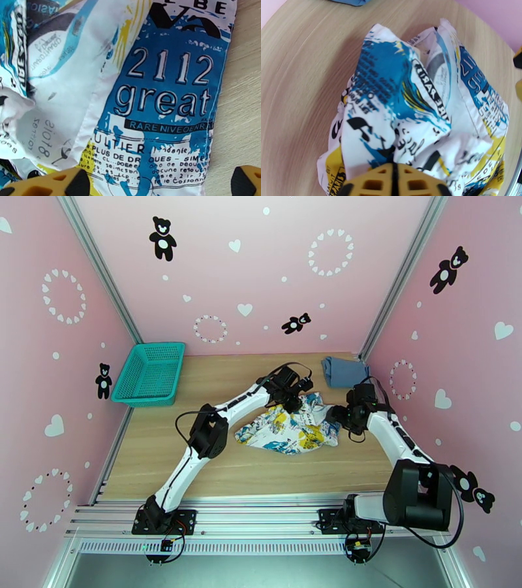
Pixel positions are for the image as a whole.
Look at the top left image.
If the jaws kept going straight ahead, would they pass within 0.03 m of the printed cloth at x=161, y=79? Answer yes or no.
Yes.
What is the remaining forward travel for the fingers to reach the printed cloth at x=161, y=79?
About 6.0 cm.
